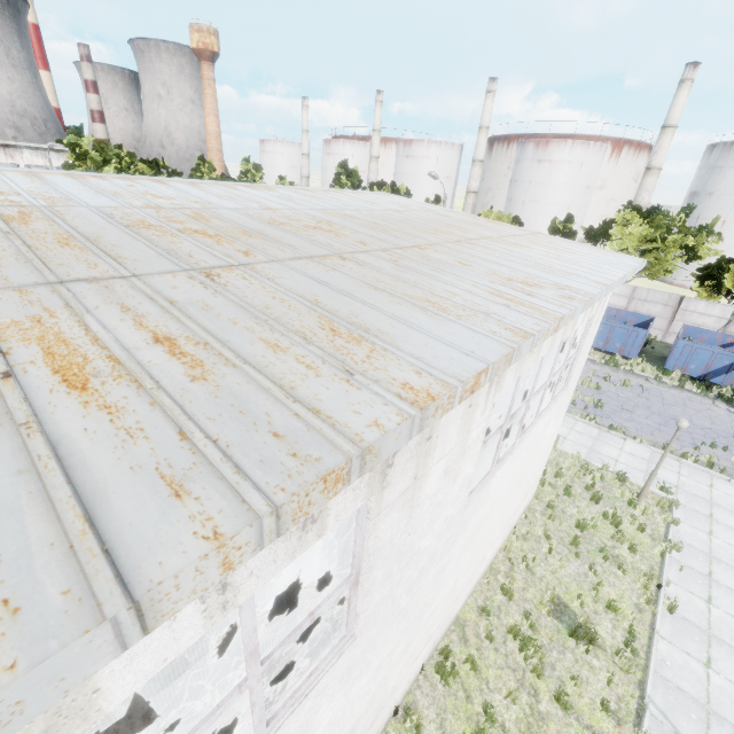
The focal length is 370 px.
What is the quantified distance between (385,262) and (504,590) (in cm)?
906

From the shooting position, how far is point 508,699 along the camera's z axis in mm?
7598

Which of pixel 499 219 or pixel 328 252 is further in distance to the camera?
pixel 499 219

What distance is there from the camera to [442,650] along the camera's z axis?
26.6ft

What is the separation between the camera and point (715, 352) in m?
21.6

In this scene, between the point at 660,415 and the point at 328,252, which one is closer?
the point at 328,252

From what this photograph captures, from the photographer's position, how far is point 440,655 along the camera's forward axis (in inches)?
322

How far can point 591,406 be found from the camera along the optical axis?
18.8 metres

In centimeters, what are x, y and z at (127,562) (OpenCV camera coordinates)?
(-76, 62, 117)

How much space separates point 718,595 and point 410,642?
9.92 m

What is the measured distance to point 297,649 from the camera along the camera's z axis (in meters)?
6.82

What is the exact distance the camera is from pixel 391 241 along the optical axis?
6137mm

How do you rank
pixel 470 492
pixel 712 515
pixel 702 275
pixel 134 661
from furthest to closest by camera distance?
pixel 702 275 > pixel 712 515 > pixel 470 492 > pixel 134 661

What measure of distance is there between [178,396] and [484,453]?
11056 millimetres

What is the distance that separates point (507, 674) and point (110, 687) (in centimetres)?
924

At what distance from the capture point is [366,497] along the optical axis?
292cm

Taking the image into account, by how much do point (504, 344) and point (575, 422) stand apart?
16.8 metres

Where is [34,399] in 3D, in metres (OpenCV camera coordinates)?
(-1.55, 0.15, 1.72)

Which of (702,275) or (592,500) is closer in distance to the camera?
(592,500)

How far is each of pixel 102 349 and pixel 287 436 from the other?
1.30 meters

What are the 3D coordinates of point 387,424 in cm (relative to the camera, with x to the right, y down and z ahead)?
(11, 31, 197)

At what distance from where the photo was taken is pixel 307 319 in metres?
2.96

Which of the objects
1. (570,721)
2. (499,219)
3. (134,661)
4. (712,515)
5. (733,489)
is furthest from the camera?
(499,219)
